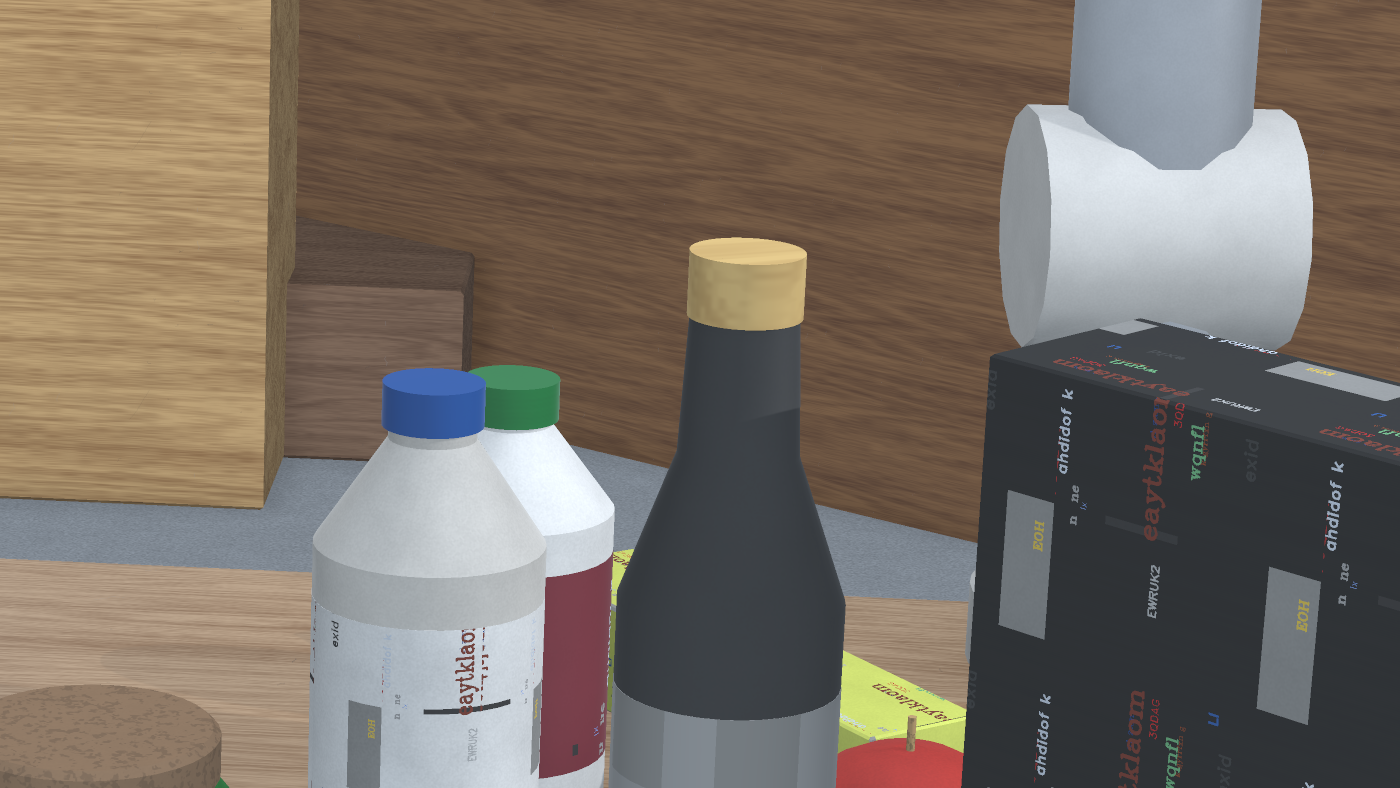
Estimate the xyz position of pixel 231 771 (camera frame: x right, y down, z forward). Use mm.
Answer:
(-152, 123, 1244)

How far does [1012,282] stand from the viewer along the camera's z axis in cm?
134.6

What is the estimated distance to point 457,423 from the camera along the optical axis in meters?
1.101

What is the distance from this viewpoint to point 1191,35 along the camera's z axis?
1.287 metres

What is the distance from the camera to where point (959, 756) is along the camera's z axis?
1102mm

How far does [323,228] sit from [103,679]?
10.861ft

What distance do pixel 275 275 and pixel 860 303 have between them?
2.114 ft

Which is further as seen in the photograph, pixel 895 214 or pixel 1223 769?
pixel 895 214

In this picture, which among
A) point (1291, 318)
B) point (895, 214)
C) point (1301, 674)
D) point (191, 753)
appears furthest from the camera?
point (895, 214)

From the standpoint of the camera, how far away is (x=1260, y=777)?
3.003 feet

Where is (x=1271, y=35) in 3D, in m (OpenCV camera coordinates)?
(0.578, -0.362, 3.871)

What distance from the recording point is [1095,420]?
0.932 meters

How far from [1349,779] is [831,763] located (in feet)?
0.516

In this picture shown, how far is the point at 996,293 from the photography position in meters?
4.117

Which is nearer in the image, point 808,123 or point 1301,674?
point 1301,674

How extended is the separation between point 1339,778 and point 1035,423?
0.382 feet

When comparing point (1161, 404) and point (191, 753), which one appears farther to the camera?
point (191, 753)

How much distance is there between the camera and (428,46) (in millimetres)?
4501

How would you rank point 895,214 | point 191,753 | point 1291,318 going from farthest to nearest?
1. point 895,214
2. point 1291,318
3. point 191,753

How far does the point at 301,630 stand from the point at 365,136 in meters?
3.236

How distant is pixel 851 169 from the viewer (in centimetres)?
419.3

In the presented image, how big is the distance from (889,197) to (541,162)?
0.476 m

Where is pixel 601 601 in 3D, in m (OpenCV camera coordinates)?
(-0.031, 0.066, 1.212)
